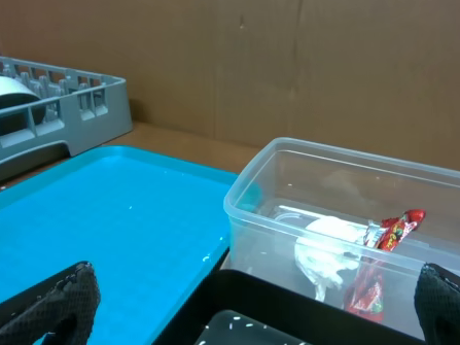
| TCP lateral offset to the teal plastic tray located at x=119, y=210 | Left 17.8cm |
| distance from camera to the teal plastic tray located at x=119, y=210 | 43.3cm |
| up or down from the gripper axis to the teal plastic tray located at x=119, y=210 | Down |
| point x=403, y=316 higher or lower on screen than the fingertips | Lower |
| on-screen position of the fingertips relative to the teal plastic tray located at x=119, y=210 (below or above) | Below |
